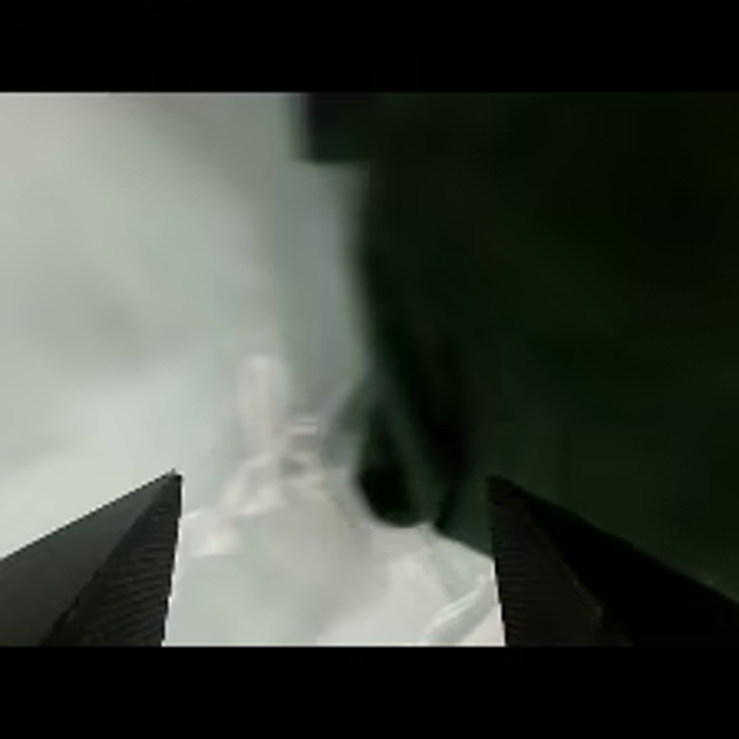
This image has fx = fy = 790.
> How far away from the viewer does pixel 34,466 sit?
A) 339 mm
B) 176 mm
B) 176 mm
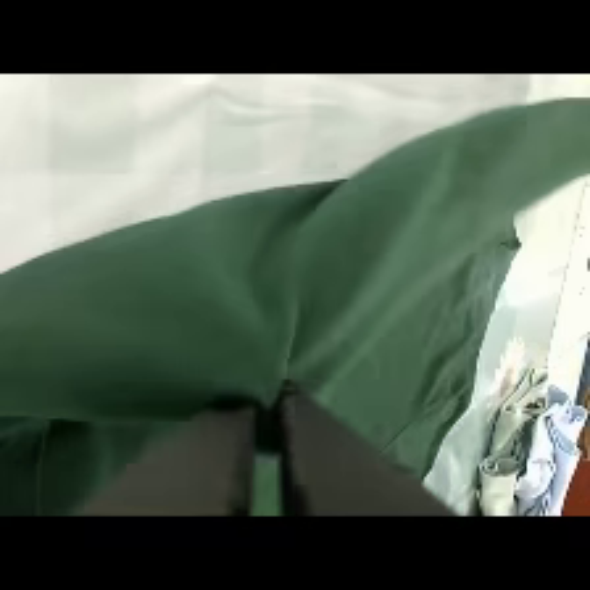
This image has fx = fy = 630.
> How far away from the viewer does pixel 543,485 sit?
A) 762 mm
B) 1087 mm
A) 762 mm
